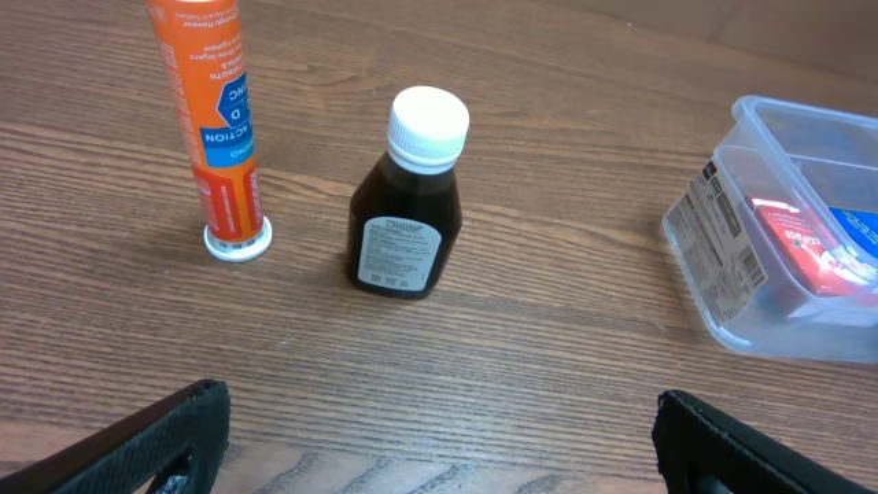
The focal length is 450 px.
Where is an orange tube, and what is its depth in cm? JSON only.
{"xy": [196, 25], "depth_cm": 13.9}
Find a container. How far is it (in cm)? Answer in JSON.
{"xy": [770, 225], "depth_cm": 23.1}
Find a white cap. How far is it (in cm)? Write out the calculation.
Location: (428, 125)
Edge pixels: (417, 171), (436, 88)
Apparent span = √((436 − 417)² + (171 − 88)²) = 85 px
Physical span ≈ 3.3 cm
Depth = focal length × physical span ÷ apparent span = 450 × 3.3 ÷ 85 = 17.5 cm
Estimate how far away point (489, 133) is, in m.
0.350
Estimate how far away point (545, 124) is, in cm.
37.6
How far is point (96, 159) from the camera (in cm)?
25.4
